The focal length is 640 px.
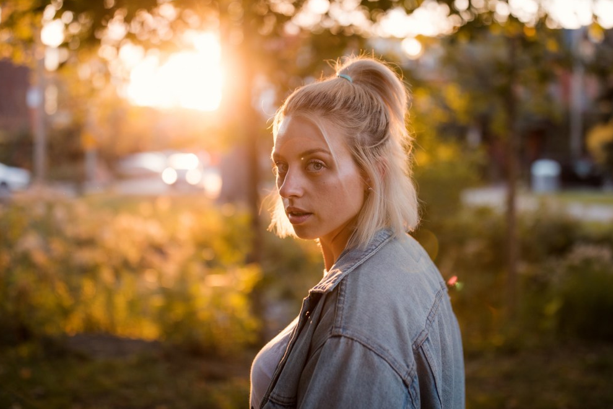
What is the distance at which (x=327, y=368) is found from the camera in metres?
1.45

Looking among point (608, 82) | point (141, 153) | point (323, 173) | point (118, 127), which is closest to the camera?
point (323, 173)

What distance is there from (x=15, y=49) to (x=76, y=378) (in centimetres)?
278

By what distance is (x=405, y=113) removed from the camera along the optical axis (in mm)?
2000

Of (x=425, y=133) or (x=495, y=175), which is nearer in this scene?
(x=425, y=133)

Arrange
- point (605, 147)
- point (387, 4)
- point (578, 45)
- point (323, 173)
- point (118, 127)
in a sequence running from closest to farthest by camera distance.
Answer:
1. point (323, 173)
2. point (387, 4)
3. point (578, 45)
4. point (605, 147)
5. point (118, 127)

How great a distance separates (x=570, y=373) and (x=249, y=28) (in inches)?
165

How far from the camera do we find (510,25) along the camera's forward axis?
449cm

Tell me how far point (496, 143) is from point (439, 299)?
35354mm

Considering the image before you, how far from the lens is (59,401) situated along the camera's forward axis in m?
4.84

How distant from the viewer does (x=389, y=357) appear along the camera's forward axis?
4.80 feet

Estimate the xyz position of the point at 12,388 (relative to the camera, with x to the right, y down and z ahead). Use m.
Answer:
(-2.25, 1.40, 5.03)

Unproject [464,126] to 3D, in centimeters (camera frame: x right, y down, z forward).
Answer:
(906, -451, 3633)

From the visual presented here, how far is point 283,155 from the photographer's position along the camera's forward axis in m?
1.83

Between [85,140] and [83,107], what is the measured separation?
85cm

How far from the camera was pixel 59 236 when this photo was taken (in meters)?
9.03

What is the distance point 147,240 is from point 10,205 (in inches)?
77.4

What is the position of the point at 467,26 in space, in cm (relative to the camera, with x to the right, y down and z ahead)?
(110, -122, 430)

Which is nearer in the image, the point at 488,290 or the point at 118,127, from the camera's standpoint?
the point at 488,290

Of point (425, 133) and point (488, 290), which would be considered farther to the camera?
point (488, 290)

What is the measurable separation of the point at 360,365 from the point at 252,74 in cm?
503

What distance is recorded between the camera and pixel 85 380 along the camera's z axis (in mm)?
5373

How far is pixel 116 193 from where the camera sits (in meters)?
25.5
